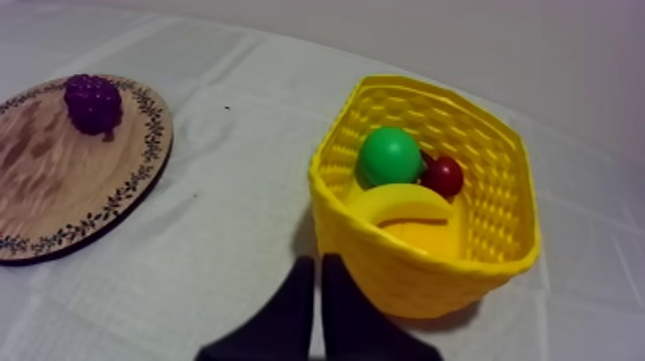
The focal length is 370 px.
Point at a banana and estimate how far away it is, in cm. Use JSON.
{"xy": [413, 204], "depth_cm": 35.4}
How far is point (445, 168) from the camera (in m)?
0.379
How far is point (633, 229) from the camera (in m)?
0.458
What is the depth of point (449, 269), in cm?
21.3
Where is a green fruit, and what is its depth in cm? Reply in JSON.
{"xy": [389, 156], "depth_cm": 35.7}
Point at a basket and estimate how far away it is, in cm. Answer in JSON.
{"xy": [423, 278], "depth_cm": 22.7}
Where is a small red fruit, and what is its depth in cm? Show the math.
Position in the image: (442, 177)
Edges: (428, 167), (462, 185)
Apparent size = sqrt((462 - 428)^2 + (185 - 167)^2) = 38 px
True size ≈ 4.1 cm
Depth = focal length * true size / apparent size = 370 * 4.1 / 38 = 39.9 cm
